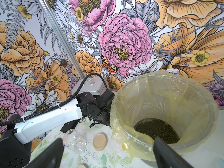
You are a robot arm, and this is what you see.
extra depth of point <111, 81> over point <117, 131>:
56.2 cm
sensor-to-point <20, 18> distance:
54.1 cm
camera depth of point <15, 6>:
52.2 cm
